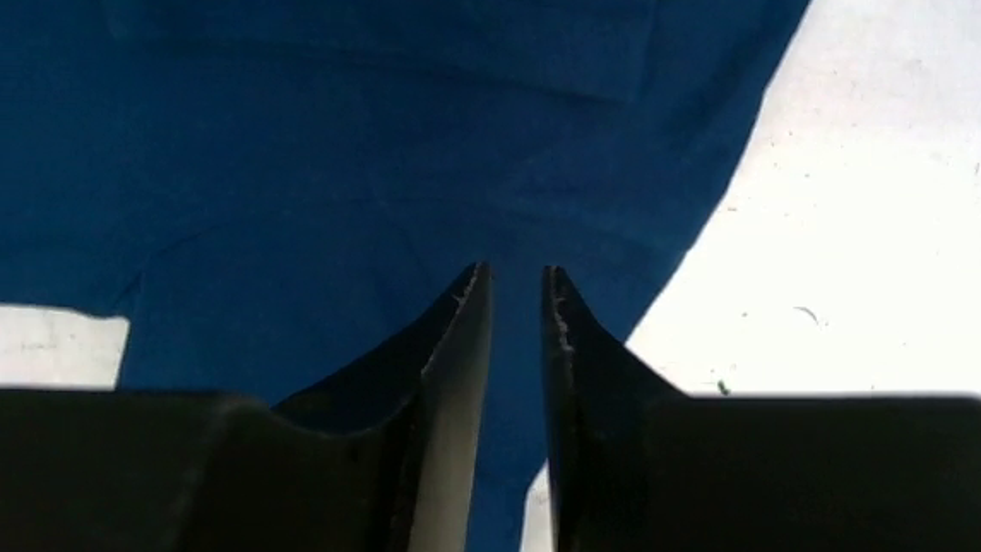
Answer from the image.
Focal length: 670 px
Q: left or right of the jaws: the navy cloth at pixel (372, 43)
A: Left.
